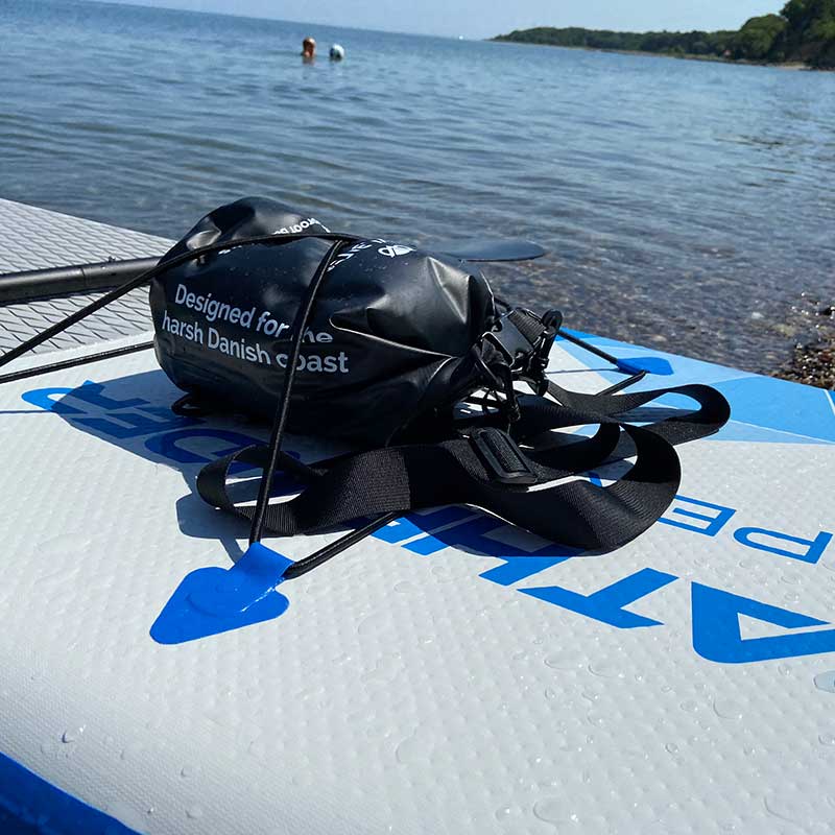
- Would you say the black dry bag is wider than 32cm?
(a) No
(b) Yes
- (a) No
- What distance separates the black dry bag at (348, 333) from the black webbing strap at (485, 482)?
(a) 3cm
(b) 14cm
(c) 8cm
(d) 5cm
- (b) 14cm
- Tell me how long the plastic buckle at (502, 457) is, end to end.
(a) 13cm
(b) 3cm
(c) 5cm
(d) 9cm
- (c) 5cm
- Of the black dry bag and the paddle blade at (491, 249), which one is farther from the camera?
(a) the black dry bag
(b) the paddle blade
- (b) the paddle blade
